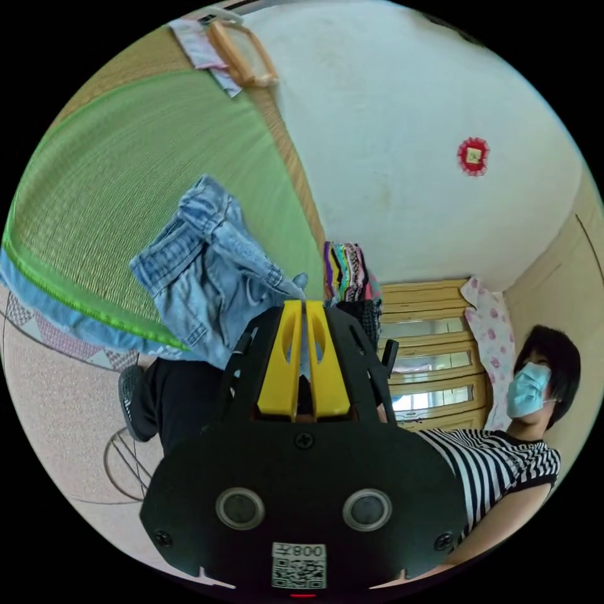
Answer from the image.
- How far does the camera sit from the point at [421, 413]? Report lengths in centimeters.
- 142.5 cm.
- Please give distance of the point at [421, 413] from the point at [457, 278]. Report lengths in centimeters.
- 163.3 cm.
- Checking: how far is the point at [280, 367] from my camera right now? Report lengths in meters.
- 0.076 m.
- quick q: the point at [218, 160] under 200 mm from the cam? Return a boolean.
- False
